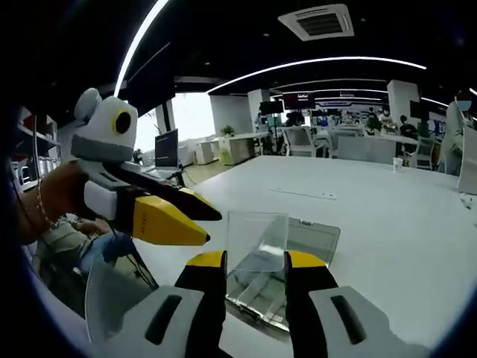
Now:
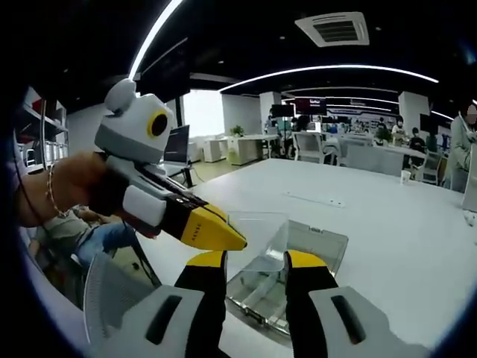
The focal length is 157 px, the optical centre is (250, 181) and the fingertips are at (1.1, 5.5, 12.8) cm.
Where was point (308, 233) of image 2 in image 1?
[299, 227]
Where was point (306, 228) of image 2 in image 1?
[297, 222]
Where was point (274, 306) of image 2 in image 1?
[269, 302]
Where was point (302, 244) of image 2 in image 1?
[294, 238]
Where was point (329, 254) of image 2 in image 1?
[321, 246]
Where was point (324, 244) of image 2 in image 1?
[315, 237]
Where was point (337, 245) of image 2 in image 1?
[329, 236]
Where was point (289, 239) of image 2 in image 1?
[281, 234]
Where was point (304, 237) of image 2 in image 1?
[295, 231]
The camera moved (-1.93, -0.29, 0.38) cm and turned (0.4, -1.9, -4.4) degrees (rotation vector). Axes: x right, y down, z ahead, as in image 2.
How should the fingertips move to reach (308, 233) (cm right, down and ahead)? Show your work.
Match in image 1: (299, 227)
Lens distortion: small
With the camera's turn undone = (299, 227) rotated by (-0.4, 1.9, 4.4) degrees = (301, 233)
Parallax in x = 301 − 308 = -7 px, too small to triangulate
Estimated depth ≈ 33.1 cm
Right of the camera ≈ 13.5 cm
Down from the camera ≈ 11.9 cm
Offset = (right, down, depth) − fingertips = (13.5, 11.9, 33.1) − (1.1, 5.5, 12.8) = (12.4, 6.4, 20.3) cm
If I closed now, would that point be between the fingertips? no
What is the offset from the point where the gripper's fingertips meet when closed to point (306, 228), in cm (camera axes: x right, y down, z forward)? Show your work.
Match in image 1: (297, 222)
Lens distortion: small
With the camera's turn undone = (297, 222) rotated by (-0.4, 1.9, 4.4) degrees = (299, 227)
Parallax in x = 299 − 306 = -7 px, too small to triangulate
Estimated depth ≈ 34.1 cm
Right of the camera ≈ 13.2 cm
Down from the camera ≈ 10.9 cm
Offset = (right, down, depth) − fingertips = (13.2, 10.9, 34.1) − (1.1, 5.5, 12.8) = (12.1, 5.4, 21.3) cm
If I closed now, would that point be between the fingertips? no
